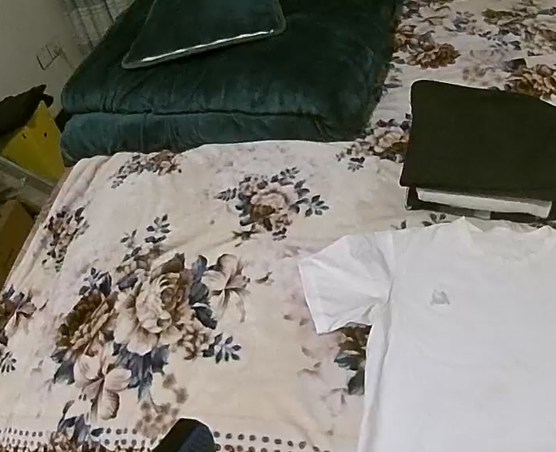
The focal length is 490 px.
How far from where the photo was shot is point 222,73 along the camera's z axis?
1.092m

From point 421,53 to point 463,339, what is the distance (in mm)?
808

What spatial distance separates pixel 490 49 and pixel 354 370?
0.935 m

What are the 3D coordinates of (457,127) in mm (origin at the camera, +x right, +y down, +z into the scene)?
(321, -187, 845)

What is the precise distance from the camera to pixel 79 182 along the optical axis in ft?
3.920

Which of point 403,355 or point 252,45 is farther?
point 252,45

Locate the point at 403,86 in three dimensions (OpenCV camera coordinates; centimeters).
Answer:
(29.0, -34.3, 112.8)

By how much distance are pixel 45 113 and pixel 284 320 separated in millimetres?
1524

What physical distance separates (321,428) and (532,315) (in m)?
0.384

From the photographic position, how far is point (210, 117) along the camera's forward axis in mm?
1127

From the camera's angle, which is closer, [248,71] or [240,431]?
[240,431]

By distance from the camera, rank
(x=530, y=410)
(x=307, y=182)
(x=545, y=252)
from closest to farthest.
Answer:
(x=530, y=410), (x=545, y=252), (x=307, y=182)

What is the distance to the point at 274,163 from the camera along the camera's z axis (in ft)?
3.459

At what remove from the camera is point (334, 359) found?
2.415 feet

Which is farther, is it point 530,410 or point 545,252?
point 545,252

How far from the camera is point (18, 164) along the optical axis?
5.635ft

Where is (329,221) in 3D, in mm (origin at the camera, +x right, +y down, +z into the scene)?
(97, -8, 917)

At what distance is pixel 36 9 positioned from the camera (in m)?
1.954

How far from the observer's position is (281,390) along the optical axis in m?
0.720

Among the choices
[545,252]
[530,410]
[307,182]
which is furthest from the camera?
[307,182]

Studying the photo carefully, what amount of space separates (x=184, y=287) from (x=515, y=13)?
1207mm

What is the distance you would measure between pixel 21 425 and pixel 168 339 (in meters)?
0.352

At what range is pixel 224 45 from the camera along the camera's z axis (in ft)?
3.613
